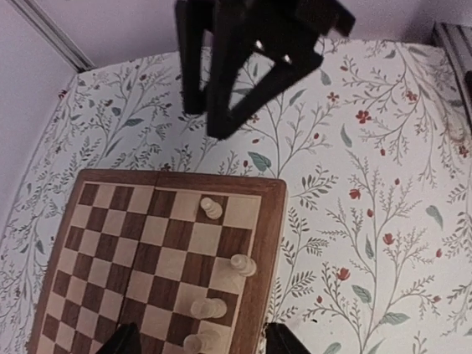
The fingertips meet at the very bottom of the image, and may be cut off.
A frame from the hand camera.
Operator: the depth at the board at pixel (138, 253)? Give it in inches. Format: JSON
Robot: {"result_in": 11.6}
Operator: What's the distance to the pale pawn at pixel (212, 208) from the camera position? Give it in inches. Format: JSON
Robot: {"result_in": 10.4}
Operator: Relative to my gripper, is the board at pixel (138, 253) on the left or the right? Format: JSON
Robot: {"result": "left"}
